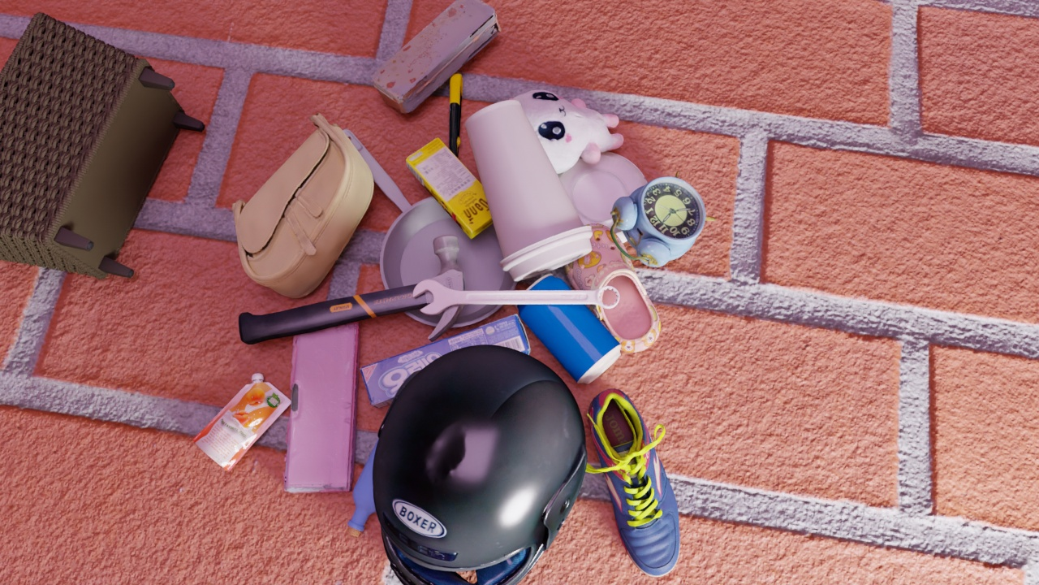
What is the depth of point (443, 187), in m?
1.051
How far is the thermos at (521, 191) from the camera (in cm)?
99.9
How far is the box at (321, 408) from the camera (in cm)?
101.2
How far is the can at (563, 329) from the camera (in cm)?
101.8
